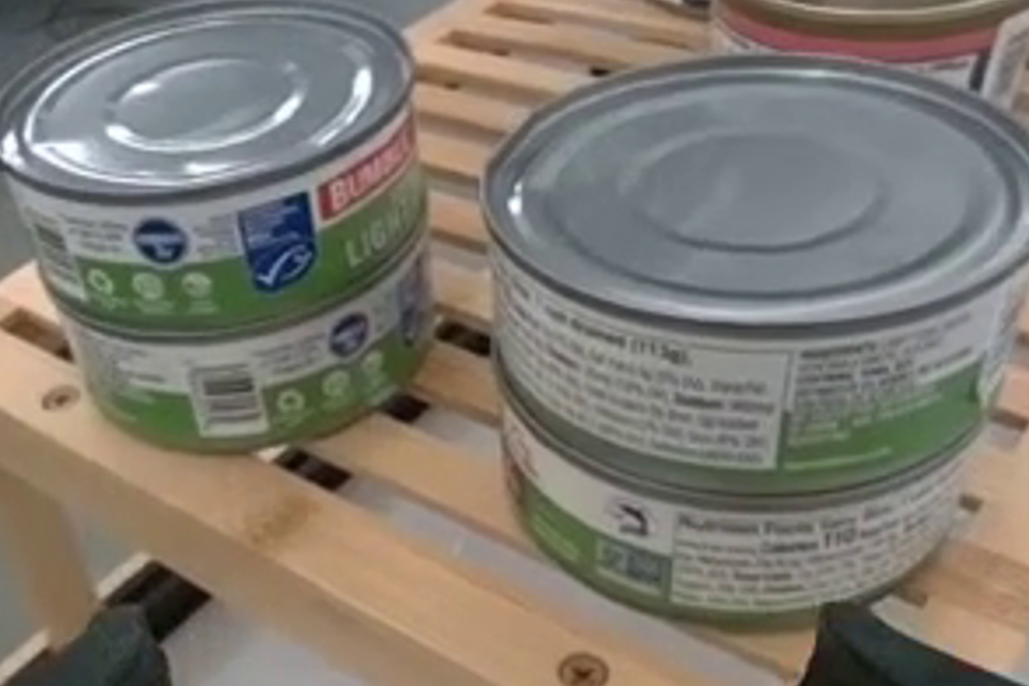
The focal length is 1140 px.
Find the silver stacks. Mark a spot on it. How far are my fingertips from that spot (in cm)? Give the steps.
Where the fingertips would meet: pixel (483, 671), depth ≈ 11.0 cm
Silver stacks: pixel (771, 323), depth ≈ 14.9 cm
Ahead = object depth − fingertip depth = 14.9 − 11.0 = 3.9 cm
Right of the fingertips ≈ 4.2 cm
Down from the fingertips ≈ -3.9 cm
Distance = √(ahead² + right² + down²) = √(3.9² + 4.2² + (-3.9)²) = 6.9 cm
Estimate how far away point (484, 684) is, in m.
0.193
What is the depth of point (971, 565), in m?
0.198
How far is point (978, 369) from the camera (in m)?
0.162
